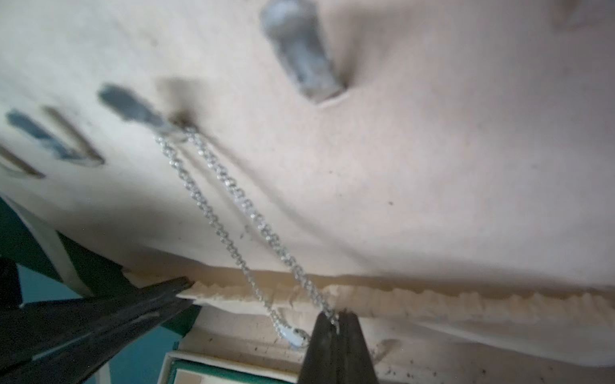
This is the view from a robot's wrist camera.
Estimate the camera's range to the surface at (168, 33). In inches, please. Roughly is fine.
2 inches
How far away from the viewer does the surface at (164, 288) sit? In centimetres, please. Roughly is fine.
12 centimetres
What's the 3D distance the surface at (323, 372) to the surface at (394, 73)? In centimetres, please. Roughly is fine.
7 centimetres
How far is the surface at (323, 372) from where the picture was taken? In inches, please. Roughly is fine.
3 inches
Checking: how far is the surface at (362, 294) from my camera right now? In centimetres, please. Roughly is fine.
10 centimetres
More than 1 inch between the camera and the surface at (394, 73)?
yes
